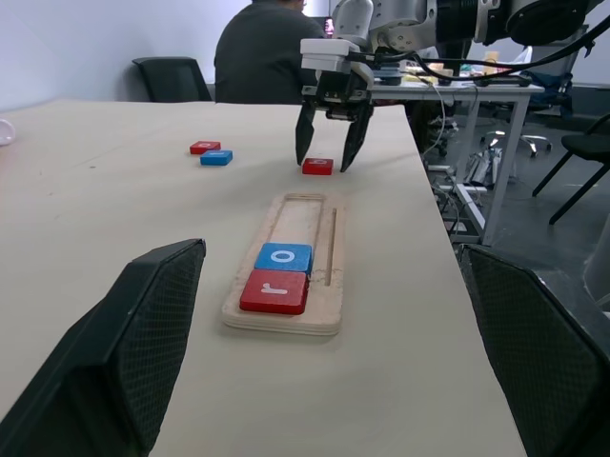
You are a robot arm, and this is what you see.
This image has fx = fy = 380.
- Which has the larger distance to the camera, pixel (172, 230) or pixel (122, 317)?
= pixel (172, 230)
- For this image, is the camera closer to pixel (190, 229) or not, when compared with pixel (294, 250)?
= No
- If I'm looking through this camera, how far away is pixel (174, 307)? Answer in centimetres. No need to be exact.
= 8
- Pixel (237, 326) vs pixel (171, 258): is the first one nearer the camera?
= No
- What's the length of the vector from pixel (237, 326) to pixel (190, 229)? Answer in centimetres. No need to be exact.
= 12
